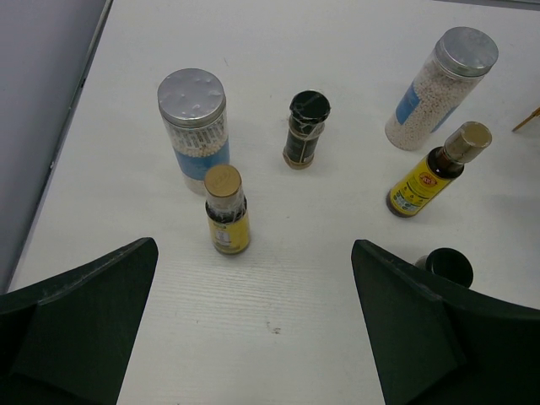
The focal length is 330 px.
how much further back is the bench located at <278, 51> compared to the yellow-labelled bottle located at <227, 221>
Use inches. A rough figure will do. Looks like 9 inches.
Quick check: how far is the spot at <361, 213> from the bench located at <278, 51>? Use inches. A rough figure will do. It's about 11 inches.
Quick one: depth of the spot at <44, 305>? Use inches. A rough figure will do. Roughly 3 inches from the viewpoint.
Is the spot at <225, 317> or is the spot at <475, 337> the farther one from the camera? The spot at <225, 317> is further away.
